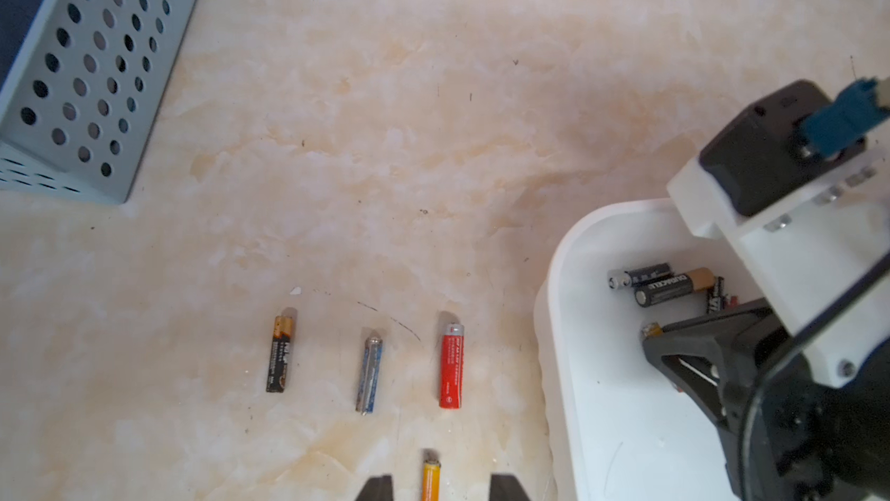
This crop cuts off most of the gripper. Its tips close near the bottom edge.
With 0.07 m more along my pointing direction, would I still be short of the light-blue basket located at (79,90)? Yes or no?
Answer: Yes.
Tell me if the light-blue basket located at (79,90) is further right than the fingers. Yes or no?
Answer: No.
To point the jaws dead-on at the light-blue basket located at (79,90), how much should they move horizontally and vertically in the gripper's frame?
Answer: 0.197 m to the left, then 0.093 m up.
